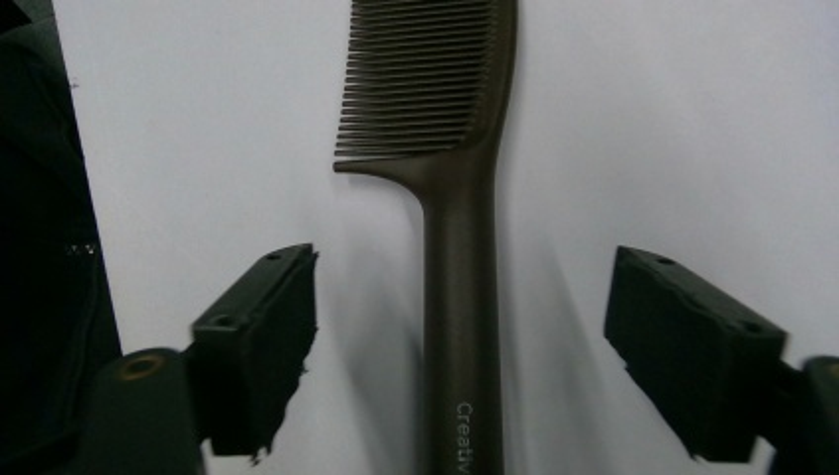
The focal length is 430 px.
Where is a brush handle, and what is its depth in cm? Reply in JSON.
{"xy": [462, 379], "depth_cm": 9.9}
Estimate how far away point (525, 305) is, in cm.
11.7
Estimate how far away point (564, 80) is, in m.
0.13
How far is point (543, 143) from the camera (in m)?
0.12
